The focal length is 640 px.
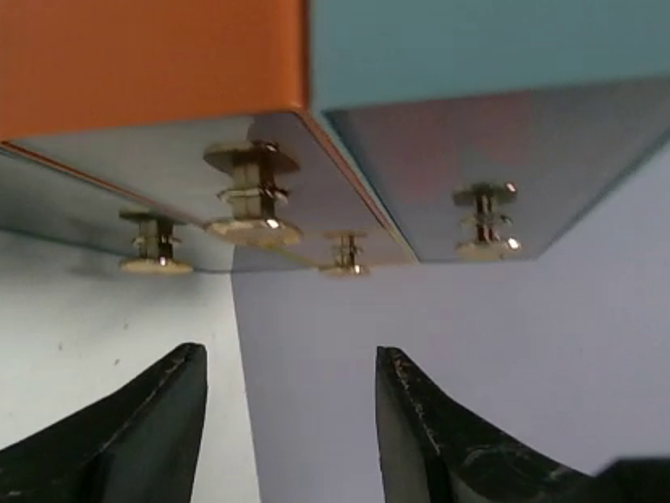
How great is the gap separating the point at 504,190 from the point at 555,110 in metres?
0.08

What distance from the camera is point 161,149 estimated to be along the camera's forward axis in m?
0.15

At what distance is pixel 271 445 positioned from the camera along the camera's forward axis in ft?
2.00

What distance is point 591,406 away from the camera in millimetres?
567

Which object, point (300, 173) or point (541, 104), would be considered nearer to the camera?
point (541, 104)

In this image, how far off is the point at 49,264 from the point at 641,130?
0.818 feet

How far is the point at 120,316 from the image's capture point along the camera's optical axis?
35.0 centimetres

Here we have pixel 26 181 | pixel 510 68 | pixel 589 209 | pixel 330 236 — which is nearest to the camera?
pixel 510 68

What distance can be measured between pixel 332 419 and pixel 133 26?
0.52m

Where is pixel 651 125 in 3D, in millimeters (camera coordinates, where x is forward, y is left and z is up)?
(143, -69, 28)

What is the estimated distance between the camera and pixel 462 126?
0.14 m

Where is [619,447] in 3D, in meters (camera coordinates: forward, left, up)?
(0.565, -0.254, -0.175)

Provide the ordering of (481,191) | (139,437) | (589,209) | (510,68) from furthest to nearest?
(589,209) → (481,191) → (510,68) → (139,437)

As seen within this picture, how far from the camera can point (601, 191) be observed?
215mm

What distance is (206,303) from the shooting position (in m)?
0.47

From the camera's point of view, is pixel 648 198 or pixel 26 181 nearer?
pixel 26 181

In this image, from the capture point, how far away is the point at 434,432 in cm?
9.1

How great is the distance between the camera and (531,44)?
4.58 inches

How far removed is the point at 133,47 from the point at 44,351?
0.637ft

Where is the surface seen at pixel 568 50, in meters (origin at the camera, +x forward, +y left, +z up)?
(0.115, -0.041, 0.035)

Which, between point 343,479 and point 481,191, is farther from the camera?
point 343,479

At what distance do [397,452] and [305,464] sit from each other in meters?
0.54

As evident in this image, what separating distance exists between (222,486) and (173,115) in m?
0.41
